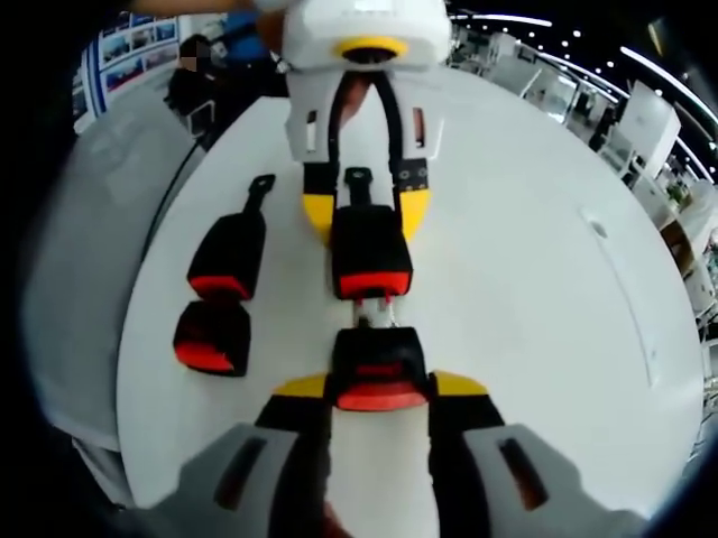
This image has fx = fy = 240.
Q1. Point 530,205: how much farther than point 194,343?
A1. Roughly 5.1 inches

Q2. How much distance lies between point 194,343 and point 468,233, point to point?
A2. Roughly 9.0 inches

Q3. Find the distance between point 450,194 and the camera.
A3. Roughly 9.2 inches

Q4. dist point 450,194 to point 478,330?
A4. Roughly 5.8 inches

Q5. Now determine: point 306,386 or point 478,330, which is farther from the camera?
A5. Point 478,330

